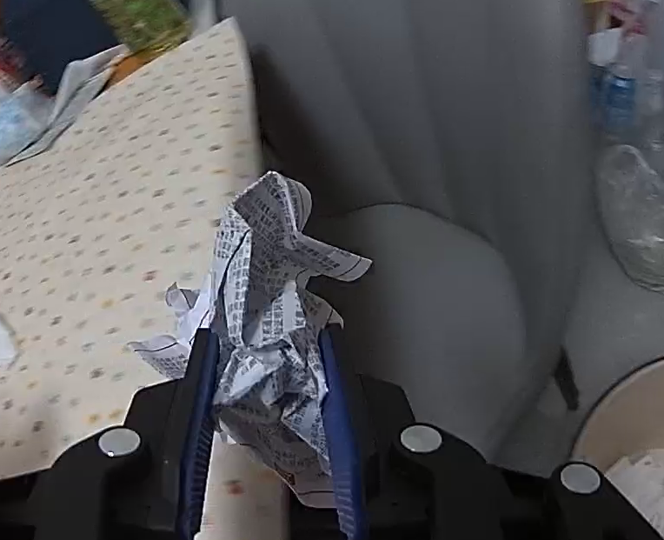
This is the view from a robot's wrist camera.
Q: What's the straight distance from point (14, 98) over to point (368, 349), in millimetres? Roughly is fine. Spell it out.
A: five hundred fifty-two millimetres
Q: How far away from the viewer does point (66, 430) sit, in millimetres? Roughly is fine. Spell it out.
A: two hundred seventy-nine millimetres
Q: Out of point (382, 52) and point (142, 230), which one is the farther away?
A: point (382, 52)
